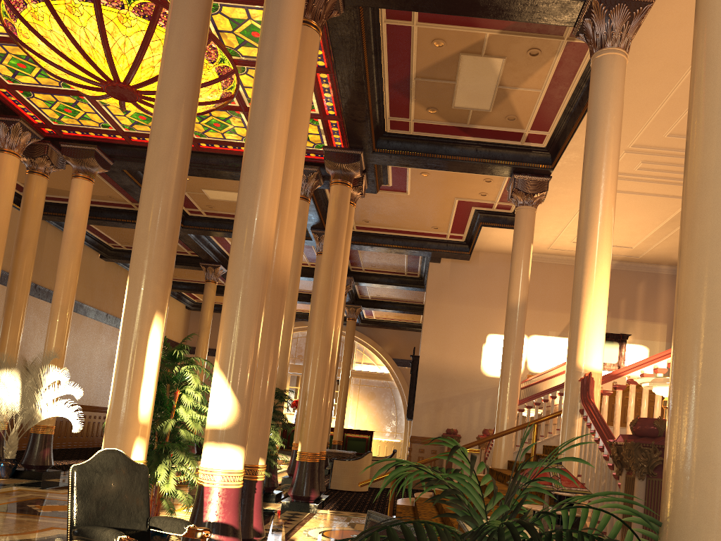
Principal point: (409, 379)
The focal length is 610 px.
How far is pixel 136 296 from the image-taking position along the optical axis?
199 inches

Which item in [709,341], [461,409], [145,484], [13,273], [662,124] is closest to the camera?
[709,341]

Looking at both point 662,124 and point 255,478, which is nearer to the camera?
point 255,478

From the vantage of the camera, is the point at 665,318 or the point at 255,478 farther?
the point at 665,318

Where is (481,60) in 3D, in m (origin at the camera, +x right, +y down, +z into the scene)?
(0.89, -4.10, 7.88)

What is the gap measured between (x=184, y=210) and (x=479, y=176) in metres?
7.45

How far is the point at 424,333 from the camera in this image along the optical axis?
15.9 m

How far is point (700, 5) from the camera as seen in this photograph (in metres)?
1.87

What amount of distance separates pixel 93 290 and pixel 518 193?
1432 cm

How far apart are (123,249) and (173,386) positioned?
15115 millimetres

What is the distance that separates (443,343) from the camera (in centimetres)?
1592

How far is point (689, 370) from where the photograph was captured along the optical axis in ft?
5.59

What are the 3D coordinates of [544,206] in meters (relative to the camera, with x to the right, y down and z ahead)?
(2.77, -3.60, 12.71)

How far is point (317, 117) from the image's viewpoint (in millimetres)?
9610

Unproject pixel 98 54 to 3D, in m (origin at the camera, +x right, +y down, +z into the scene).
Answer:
(-3.93, -4.07, 7.66)

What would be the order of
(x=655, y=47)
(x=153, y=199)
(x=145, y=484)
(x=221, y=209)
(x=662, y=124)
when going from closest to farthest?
(x=145, y=484) < (x=153, y=199) < (x=655, y=47) < (x=662, y=124) < (x=221, y=209)

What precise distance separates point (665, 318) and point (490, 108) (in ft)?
29.7

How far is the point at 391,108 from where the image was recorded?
364 inches

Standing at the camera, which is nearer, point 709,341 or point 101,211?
point 709,341

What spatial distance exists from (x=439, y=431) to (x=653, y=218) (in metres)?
6.98

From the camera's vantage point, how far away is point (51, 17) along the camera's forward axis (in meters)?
7.30

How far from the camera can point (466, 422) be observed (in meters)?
15.7

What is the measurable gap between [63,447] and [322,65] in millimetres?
14700
